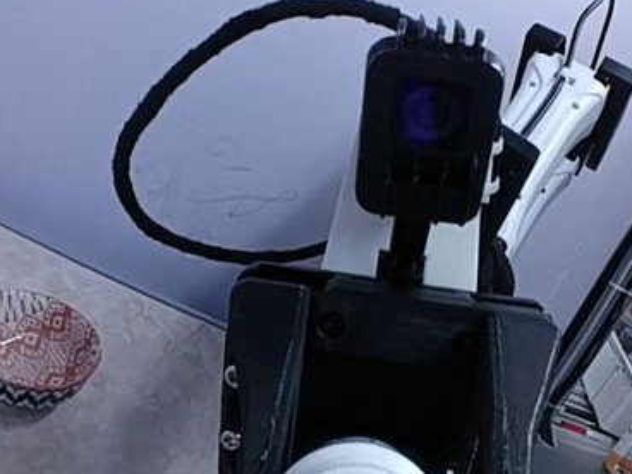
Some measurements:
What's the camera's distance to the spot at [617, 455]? 664 millimeters
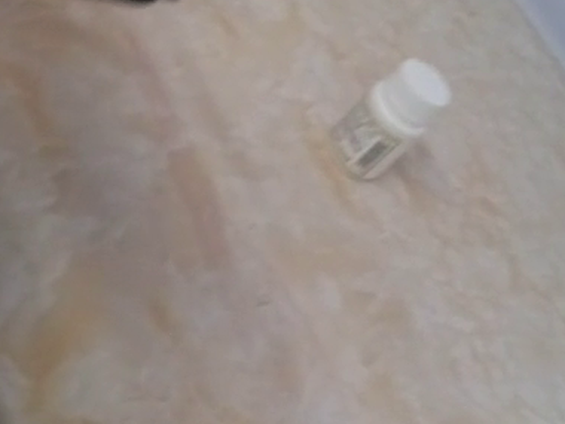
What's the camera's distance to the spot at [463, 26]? 547 millimeters
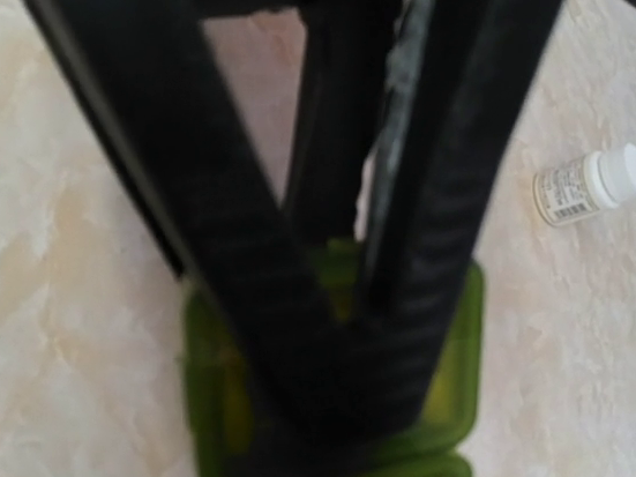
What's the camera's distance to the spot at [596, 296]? 346 millimeters
